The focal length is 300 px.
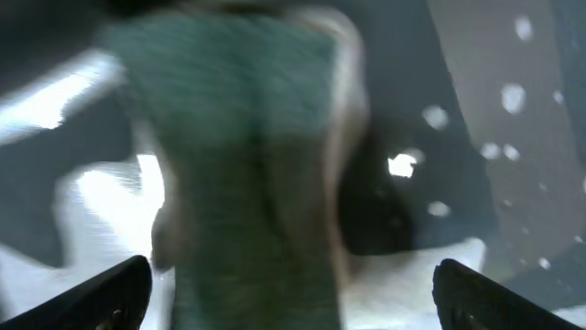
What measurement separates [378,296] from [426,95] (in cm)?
7.4

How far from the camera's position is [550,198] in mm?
106

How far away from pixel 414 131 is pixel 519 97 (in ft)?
0.11

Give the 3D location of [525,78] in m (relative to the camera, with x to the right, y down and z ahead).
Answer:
(0.072, -0.027, 0.093)

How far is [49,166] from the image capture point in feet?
0.29

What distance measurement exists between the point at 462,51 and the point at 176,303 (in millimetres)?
123

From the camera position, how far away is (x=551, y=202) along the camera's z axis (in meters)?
0.11

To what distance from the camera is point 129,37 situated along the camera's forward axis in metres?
0.08

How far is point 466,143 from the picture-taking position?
97mm

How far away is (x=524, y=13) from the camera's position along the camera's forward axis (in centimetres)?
8.7

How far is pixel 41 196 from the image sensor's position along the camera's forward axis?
0.298 ft

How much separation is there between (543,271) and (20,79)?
0.613 ft

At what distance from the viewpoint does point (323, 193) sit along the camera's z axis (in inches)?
3.91

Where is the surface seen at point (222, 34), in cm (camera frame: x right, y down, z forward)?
(-2.0, -3.7, 8.6)

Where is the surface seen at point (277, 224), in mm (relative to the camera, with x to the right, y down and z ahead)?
(-5, 20, 98)

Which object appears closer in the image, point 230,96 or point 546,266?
point 230,96

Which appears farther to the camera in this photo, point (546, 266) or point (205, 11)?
point (546, 266)

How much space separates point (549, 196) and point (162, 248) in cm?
13.5

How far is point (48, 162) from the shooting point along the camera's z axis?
89mm

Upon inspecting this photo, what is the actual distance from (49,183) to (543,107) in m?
0.16
